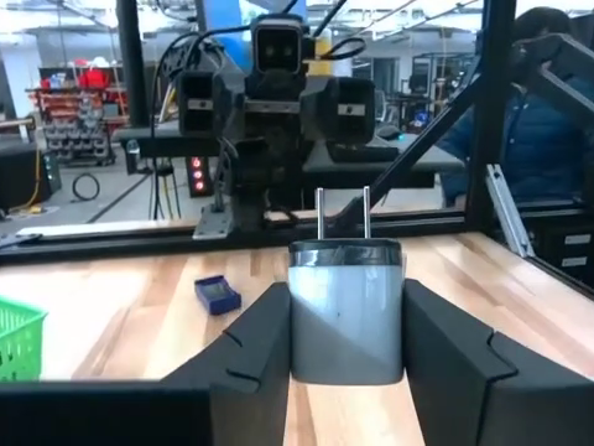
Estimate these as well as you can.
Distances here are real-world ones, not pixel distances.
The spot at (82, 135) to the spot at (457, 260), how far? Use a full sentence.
A straight line from the spot at (82, 135) to the spot at (457, 260) would be 510.9 centimetres long.
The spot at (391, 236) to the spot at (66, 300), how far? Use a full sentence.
A straight line from the spot at (391, 236) to the spot at (66, 300) would be 44.4 centimetres long.
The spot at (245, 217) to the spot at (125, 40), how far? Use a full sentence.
A straight line from the spot at (245, 217) to the spot at (125, 40) would be 60.8 centimetres long.
